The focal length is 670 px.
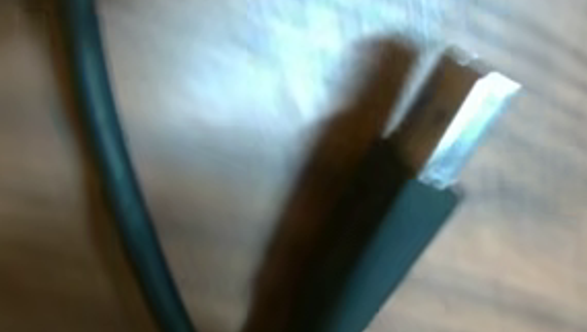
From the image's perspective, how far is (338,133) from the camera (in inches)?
3.32

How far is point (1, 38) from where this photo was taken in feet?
0.230

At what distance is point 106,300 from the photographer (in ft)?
0.268

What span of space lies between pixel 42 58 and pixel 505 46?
5.7 centimetres

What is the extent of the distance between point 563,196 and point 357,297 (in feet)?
0.114

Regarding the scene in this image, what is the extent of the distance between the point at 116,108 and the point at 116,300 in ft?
0.079

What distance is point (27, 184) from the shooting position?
75 mm

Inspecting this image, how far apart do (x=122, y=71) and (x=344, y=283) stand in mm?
37

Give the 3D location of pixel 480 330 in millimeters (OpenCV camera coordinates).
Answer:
(27, 24, 99)

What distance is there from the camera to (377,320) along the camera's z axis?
0.094 m

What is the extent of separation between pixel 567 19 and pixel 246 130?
4.4 centimetres

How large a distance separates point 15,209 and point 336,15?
1.73 inches

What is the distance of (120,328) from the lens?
0.273 feet

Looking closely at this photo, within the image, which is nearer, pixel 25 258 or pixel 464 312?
pixel 25 258

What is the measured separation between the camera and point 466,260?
0.312 ft

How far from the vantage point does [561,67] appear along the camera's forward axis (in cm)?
9.1

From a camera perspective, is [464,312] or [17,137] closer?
[17,137]

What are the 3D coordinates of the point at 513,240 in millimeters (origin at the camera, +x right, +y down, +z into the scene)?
(31, 11, 97)

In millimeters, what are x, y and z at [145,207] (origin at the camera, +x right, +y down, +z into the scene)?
(-18, 5, 79)

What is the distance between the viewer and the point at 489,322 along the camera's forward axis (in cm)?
9.9
